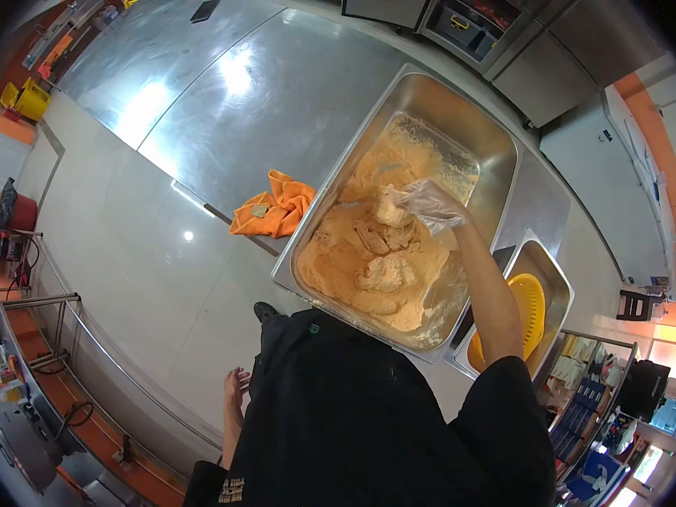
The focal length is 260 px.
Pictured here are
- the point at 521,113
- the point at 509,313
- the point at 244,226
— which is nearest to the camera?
the point at 509,313

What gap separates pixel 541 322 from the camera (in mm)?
468

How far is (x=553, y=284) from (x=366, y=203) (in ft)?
1.688

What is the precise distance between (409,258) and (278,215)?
291 millimetres

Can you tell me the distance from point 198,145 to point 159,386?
154.8cm

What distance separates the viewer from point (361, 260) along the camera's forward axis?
21.21 inches

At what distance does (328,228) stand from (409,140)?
0.310 meters

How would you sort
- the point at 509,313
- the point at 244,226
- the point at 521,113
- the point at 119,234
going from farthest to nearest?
the point at 521,113 > the point at 119,234 > the point at 244,226 > the point at 509,313

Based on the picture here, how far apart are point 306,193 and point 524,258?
0.512 m

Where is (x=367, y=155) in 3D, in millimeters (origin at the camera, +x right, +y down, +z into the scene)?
(66, -221, 551)

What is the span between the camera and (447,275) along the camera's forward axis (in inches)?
20.35

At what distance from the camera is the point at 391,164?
0.563m

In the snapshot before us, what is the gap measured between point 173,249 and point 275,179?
3.541 ft

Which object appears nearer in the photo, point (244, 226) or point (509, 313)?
point (509, 313)

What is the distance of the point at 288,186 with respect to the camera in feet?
1.704

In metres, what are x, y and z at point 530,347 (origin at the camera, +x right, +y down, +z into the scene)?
(0.469, 0.219, 0.468)

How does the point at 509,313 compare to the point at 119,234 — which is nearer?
the point at 509,313

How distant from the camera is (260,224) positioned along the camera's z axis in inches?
20.29

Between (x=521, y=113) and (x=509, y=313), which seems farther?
(x=521, y=113)

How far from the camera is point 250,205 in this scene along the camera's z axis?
1.725 feet

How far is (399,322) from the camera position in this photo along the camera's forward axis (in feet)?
1.731

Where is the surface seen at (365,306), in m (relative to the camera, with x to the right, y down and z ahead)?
(0.056, 0.108, 0.522)

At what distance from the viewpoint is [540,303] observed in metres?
0.462
